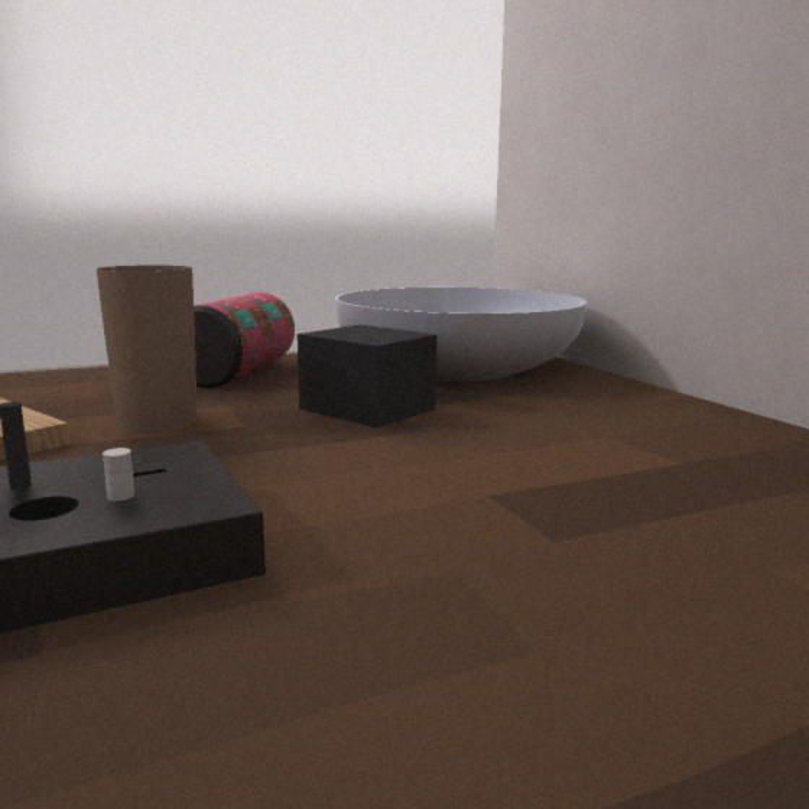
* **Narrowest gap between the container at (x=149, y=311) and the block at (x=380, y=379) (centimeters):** 6.9
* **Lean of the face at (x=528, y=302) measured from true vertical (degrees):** 8
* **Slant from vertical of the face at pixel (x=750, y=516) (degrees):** 90
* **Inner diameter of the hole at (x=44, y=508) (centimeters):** 2.4
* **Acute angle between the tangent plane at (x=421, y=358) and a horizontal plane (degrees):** 90
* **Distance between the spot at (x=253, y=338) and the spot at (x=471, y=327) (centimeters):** 17.7
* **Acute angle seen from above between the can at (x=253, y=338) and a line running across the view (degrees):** 78
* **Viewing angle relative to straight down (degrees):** 76
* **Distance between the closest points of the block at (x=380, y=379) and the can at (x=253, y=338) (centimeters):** 7.4
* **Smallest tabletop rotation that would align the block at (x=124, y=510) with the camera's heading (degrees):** 62
